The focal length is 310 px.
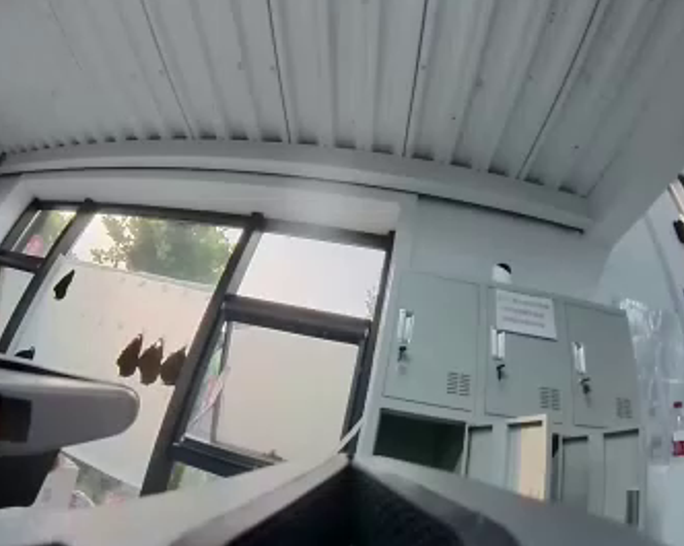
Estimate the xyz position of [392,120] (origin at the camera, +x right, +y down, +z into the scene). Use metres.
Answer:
(0.274, -0.861, 1.672)

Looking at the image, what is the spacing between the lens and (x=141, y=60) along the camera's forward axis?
60.76 inches

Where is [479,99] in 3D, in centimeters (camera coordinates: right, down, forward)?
(69.1, -91.0, 144.4)

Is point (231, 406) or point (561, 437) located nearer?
point (561, 437)

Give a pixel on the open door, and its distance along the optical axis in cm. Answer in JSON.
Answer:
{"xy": [528, 456], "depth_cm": 52.4}

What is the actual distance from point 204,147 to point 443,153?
59.73 inches

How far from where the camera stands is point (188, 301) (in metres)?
1.800

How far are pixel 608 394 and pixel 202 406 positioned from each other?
5.995ft

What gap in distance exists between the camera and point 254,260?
201.1cm

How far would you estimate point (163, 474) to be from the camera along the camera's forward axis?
123.1cm

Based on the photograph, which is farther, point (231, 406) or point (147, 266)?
point (147, 266)

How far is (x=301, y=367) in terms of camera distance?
165.7 centimetres

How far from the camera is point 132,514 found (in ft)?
0.176

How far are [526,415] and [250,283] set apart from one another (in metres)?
1.646

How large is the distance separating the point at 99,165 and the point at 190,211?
881 millimetres

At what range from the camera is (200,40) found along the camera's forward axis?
56.48 inches

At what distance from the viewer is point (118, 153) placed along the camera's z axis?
6.621 feet

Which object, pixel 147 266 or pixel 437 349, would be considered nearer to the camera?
pixel 437 349
